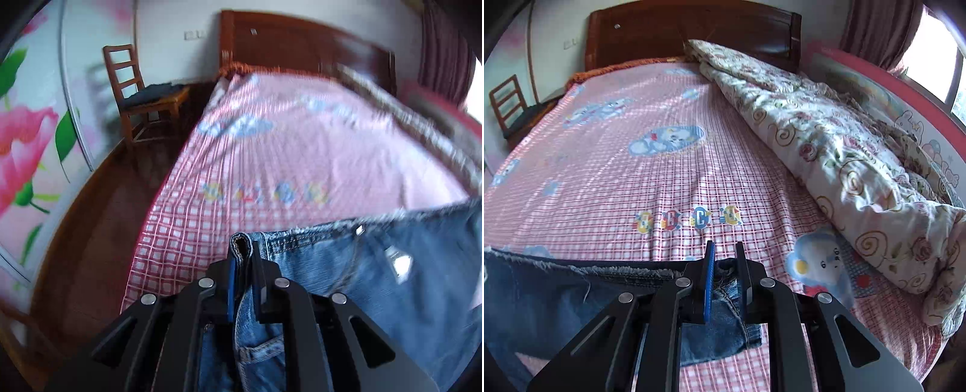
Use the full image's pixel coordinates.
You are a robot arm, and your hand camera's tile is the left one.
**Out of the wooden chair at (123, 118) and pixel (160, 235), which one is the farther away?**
the wooden chair at (123, 118)

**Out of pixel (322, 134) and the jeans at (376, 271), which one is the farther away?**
pixel (322, 134)

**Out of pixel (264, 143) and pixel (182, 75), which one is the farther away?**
pixel (182, 75)

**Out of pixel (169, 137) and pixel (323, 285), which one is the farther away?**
pixel (169, 137)

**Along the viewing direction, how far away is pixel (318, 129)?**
42.0 centimeters

